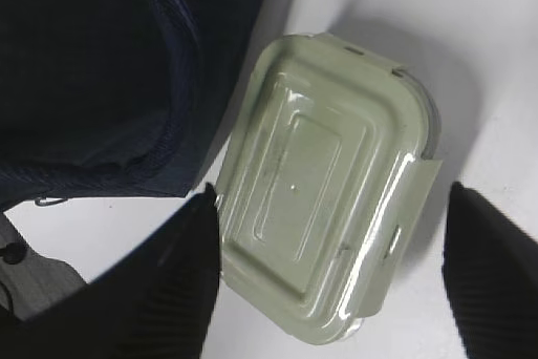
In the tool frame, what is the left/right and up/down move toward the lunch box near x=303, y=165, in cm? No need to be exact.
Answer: Shift 1 cm left and 6 cm down.
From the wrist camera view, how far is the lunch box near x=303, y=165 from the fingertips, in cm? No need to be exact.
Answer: About 13 cm.
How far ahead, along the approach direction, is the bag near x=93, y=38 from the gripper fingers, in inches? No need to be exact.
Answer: The bag near x=93, y=38 is 5 in ahead.
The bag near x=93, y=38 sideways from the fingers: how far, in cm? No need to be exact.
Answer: 10 cm left, roughly.
